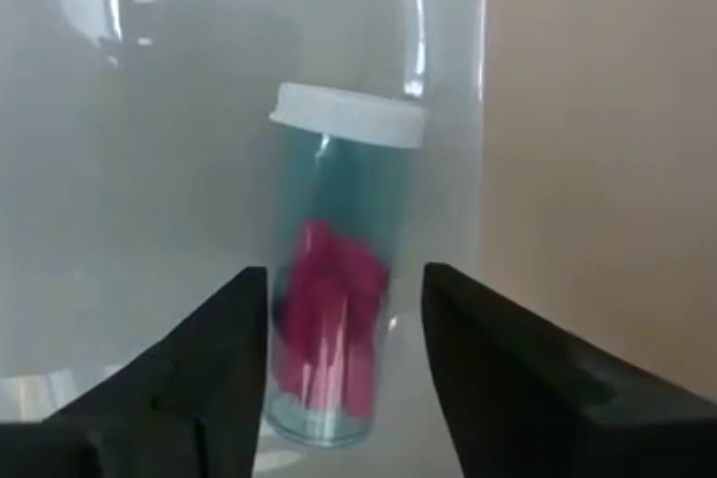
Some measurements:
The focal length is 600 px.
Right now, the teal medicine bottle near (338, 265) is 0.008 m from the gripper tips.
